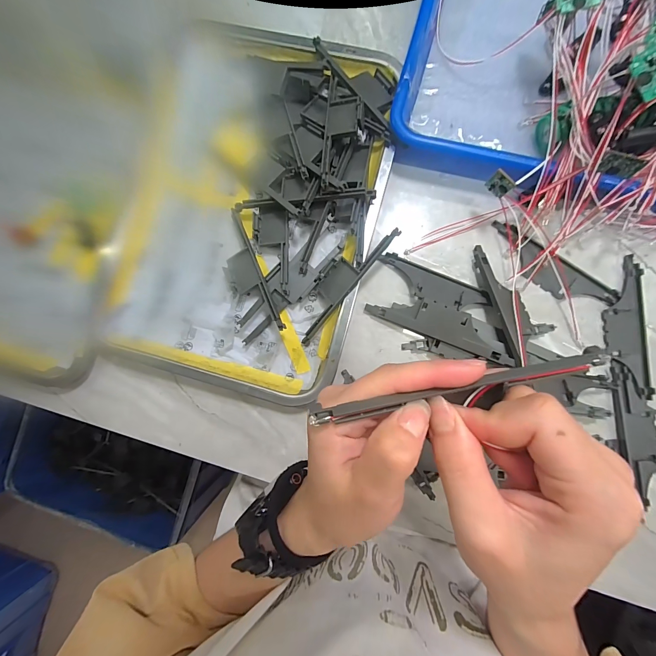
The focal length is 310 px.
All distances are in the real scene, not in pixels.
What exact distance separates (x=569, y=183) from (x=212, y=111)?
13.83 inches

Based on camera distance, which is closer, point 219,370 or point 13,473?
point 219,370

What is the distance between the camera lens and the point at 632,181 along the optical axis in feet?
0.85

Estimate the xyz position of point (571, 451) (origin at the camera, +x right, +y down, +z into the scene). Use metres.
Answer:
(0.086, 0.043, 0.110)

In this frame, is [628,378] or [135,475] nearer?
[628,378]

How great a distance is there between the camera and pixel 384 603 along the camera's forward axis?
198 mm

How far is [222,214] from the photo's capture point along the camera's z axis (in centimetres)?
32.9

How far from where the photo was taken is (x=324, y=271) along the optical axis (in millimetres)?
305

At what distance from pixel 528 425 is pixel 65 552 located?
5.168ft

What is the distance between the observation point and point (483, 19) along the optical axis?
298mm

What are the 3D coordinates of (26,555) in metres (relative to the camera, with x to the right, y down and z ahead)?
(-1.018, 0.768, 1.052)

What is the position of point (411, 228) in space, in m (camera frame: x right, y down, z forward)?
(0.084, -0.100, 0.313)

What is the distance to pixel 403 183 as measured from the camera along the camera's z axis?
317 mm

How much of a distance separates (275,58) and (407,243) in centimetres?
23.7

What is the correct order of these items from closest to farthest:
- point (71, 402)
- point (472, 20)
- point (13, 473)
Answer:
point (472, 20) < point (71, 402) < point (13, 473)

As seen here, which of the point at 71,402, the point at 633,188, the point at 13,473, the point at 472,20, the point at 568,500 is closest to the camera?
the point at 568,500

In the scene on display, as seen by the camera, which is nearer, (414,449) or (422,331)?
(414,449)

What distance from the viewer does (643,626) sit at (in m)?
0.74

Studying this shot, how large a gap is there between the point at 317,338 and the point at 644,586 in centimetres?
36.0

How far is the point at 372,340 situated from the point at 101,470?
92.5cm

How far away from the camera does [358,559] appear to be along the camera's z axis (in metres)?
0.23

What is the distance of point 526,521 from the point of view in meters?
0.12
